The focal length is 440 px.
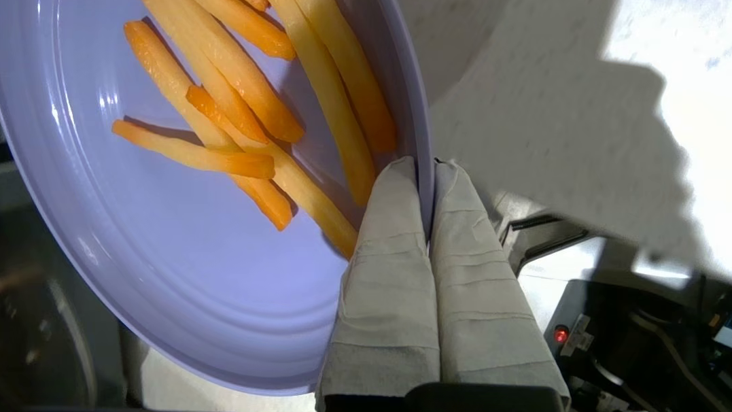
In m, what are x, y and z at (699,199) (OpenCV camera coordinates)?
(0.145, -0.003, 0.183)

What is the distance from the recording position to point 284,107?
0.534 feet

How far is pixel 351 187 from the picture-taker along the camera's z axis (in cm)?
14.9

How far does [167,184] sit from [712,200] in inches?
9.54

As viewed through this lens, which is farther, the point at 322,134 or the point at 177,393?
the point at 177,393

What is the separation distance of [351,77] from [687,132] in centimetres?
14.7

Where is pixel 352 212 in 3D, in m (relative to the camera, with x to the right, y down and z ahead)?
(-0.005, 0.002, 0.159)

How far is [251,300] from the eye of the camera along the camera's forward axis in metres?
0.197

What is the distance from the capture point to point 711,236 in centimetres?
18.6

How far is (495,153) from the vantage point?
8.54 inches

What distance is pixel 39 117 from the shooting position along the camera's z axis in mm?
196

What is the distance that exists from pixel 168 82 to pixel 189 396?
35.4 cm

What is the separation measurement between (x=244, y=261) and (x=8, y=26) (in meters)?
0.134

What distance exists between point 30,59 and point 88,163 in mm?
49

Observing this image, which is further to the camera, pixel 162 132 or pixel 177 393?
pixel 177 393

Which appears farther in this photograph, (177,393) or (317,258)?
(177,393)

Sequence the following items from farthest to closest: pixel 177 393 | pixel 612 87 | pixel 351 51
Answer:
pixel 177 393 > pixel 612 87 > pixel 351 51

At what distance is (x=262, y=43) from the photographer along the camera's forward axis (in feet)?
0.491

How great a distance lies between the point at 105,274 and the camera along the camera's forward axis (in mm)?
206

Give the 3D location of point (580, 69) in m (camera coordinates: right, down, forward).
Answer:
(0.095, -0.060, 0.188)

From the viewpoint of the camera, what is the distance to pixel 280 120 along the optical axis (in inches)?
6.36

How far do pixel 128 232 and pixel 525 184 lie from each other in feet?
0.637

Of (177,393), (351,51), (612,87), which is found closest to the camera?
(351,51)
